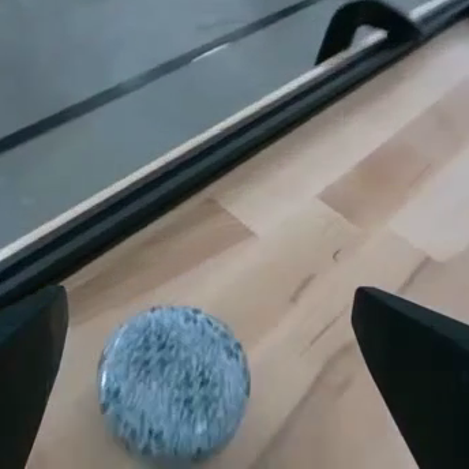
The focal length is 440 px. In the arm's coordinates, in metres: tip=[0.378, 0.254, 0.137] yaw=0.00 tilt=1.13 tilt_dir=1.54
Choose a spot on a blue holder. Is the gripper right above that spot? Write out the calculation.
Blue holder: at (173, 382)
Where the gripper would land: (187, 419)
Offset right in the image: about -0.006 m
Offset up in the image: about 0.013 m
Image right, in the arm's axes = (cos(yaw), sin(yaw)) = (cos(0.00), sin(0.00)) = (1.000, 0.000)
Image up, in the arm's axes = (-sin(yaw), cos(yaw)) = (0.000, 1.000)
Move = offset right * image right + offset up * image up = -0.006 * (1.000, 0.000) + 0.013 * (0.000, 1.000) = (-0.006, 0.013) m
Target = tip + move = (0.378, 0.254) + (-0.006, 0.013) = (0.372, 0.267) m
Length of the move = sqrt((-0.006)^2 + 0.013^2) = 0.014 m
Lined up (within 0.02 m)? 0.014 < 0.02, so yes
